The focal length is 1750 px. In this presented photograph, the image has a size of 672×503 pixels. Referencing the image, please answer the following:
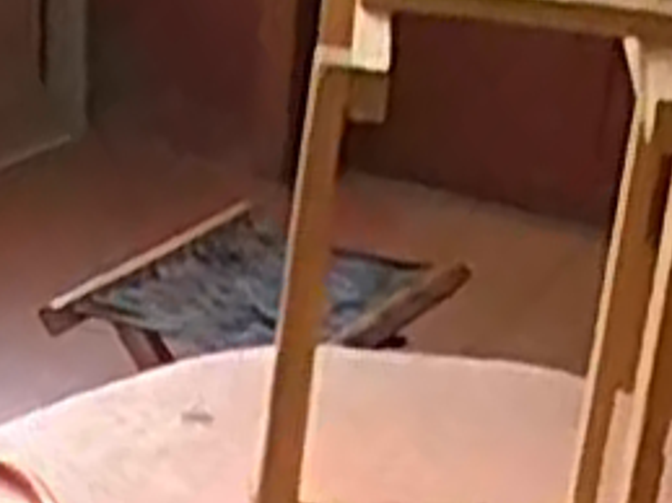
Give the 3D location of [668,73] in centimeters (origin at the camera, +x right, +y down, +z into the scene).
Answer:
(14.0, -7.5, 73.2)

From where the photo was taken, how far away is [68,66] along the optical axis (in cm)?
239.8

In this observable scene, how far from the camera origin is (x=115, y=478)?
100.2cm

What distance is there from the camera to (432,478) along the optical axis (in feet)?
3.85

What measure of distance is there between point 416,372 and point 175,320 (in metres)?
0.35

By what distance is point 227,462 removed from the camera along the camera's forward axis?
102.5 cm

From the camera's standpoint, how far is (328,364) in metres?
1.18

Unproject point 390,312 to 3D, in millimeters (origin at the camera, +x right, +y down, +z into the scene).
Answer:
(47, 53, 1506)

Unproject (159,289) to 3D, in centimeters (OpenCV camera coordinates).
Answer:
(-14.8, 3.2, 148.8)

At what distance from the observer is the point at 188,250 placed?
1531 mm

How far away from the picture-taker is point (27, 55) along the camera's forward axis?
2.35m

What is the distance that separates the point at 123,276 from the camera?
149.9cm

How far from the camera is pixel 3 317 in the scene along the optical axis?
2.01 metres
